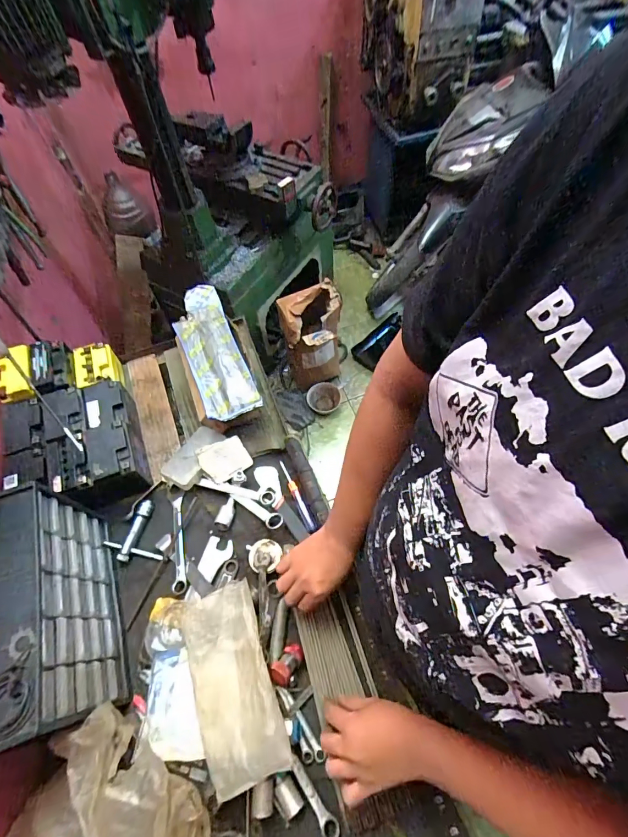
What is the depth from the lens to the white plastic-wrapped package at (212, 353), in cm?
83.2
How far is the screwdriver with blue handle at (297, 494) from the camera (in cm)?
73.0
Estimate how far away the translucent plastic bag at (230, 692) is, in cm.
54.0
